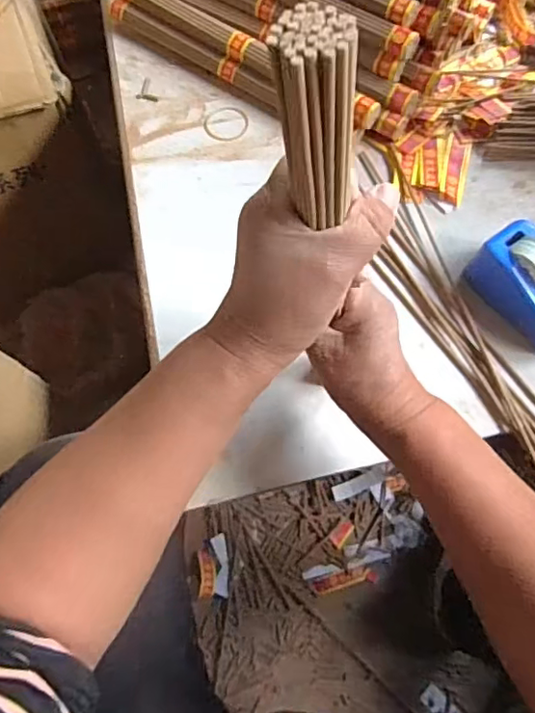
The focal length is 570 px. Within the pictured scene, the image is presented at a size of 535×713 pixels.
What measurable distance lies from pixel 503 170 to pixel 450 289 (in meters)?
0.152

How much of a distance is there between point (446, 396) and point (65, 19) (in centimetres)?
108.3

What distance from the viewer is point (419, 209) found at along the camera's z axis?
0.508 meters

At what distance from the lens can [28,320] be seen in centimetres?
86.5

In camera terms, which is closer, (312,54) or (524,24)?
(312,54)

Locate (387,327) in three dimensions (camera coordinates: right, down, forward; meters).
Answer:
(0.070, -0.019, 0.334)

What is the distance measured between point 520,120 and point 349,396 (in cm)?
37.7

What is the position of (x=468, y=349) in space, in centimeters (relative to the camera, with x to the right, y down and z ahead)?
(16.1, -0.9, 46.2)

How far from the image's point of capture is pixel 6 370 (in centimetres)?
52.1

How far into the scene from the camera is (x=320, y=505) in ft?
2.779

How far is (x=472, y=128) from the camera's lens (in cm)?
53.5

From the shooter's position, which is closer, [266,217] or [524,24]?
[266,217]

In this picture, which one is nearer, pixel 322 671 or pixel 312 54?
pixel 312 54

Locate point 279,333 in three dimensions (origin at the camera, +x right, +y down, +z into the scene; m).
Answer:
(0.005, -0.012, 0.265)

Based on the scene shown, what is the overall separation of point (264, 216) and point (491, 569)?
0.219m

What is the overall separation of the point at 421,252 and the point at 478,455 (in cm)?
21.5

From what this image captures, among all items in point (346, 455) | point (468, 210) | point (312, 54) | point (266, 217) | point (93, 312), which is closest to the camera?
point (312, 54)

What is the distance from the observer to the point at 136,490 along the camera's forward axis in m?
0.277

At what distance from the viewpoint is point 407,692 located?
78.2cm

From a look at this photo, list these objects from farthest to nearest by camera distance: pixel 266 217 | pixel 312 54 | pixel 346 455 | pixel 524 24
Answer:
1. pixel 524 24
2. pixel 346 455
3. pixel 266 217
4. pixel 312 54

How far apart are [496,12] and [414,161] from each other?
0.249 meters

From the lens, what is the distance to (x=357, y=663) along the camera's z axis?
795 millimetres

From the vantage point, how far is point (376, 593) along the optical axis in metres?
0.817
